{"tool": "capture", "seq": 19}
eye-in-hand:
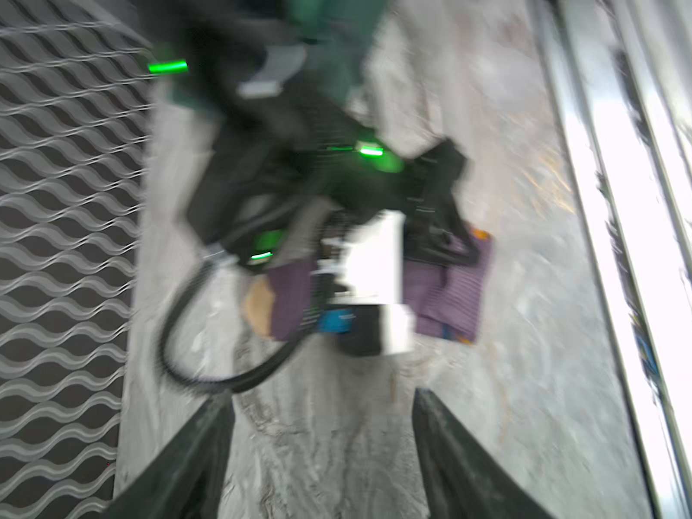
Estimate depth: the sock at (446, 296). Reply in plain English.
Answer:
About 27.2 cm.
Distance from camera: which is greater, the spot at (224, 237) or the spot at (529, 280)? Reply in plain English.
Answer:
Looks like the spot at (529, 280).
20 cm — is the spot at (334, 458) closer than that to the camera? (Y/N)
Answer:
N
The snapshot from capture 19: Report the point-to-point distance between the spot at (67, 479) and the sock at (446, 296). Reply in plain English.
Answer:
Straight line: 70.0 cm.
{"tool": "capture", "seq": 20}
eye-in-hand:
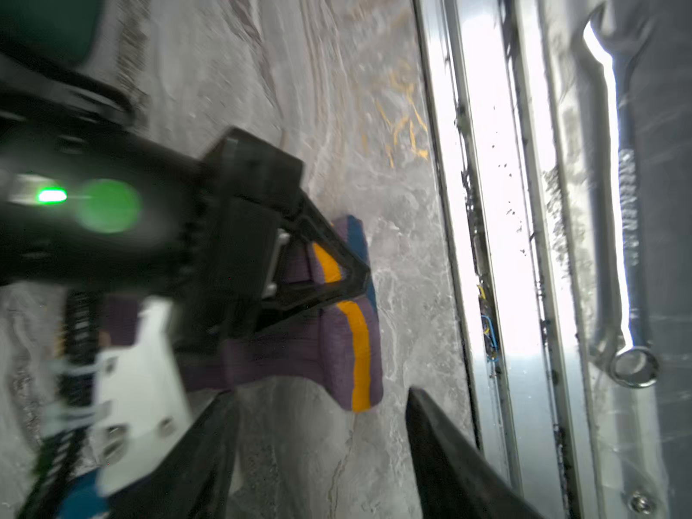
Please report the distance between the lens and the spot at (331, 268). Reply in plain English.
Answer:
16.6 cm, roughly.
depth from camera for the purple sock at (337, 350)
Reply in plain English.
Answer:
About 16.4 cm.
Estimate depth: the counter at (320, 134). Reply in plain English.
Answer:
Around 18.3 cm.
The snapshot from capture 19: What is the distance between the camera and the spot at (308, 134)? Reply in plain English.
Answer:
About 17.1 cm.
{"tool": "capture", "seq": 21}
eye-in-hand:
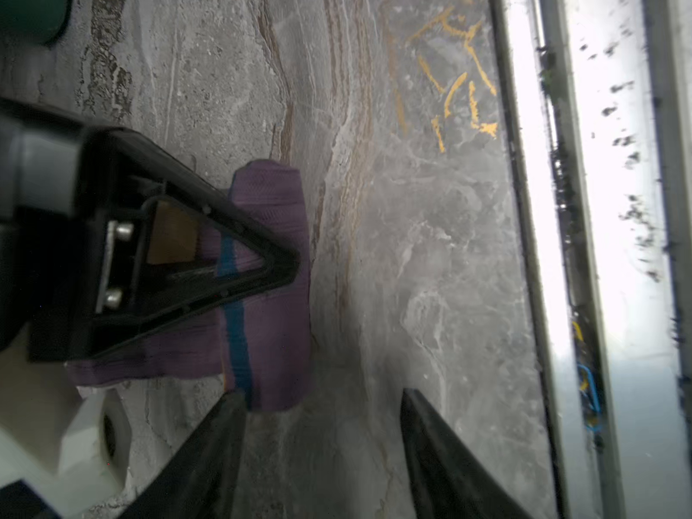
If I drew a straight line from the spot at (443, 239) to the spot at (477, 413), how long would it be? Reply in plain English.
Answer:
roughly 7.5 cm
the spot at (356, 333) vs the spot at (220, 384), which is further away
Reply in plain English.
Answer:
Looks like the spot at (220, 384).
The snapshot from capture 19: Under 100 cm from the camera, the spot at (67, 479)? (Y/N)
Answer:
Y
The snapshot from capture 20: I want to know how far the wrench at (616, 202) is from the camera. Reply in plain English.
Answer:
Maybe 15.5 cm.
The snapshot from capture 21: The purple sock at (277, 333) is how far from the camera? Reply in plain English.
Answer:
Roughly 12.6 cm.
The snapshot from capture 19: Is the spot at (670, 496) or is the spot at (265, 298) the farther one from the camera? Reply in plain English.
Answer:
My answer is the spot at (265, 298).
